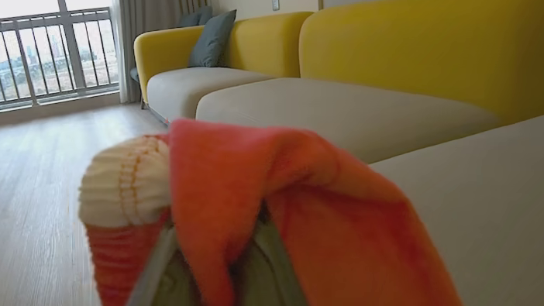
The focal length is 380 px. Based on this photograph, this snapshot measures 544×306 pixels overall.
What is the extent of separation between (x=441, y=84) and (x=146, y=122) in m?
2.064

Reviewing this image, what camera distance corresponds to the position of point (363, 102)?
1.208 meters

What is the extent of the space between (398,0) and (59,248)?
4.714 feet

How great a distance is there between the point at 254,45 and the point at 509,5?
4.539 ft

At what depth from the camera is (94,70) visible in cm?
344.7

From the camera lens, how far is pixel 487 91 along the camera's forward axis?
42.43 inches

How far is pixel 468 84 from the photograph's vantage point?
3.680 ft

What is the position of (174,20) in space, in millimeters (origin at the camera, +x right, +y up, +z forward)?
(-919, 1259, 3447)

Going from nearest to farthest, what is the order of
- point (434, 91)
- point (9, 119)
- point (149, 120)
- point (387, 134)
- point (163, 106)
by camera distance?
point (387, 134), point (434, 91), point (163, 106), point (149, 120), point (9, 119)

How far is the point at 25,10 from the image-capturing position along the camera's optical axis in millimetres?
3031

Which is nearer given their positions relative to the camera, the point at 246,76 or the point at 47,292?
the point at 47,292

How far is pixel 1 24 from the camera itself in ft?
9.747

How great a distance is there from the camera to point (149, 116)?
111.34 inches

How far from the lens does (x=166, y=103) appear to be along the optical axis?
2.258 m

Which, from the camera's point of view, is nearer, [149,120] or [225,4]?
[149,120]

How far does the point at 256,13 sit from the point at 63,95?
6.619ft

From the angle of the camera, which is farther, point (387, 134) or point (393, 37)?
point (393, 37)

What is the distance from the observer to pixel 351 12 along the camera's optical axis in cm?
154.1

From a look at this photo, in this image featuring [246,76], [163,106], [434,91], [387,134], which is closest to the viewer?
[387,134]

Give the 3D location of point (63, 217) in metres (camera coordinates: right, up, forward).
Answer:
(-0.810, -0.257, 1.436)

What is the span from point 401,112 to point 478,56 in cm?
25.5

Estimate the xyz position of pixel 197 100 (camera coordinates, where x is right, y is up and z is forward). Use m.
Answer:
(-0.363, 0.257, 1.842)

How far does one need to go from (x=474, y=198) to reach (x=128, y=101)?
3.395 metres
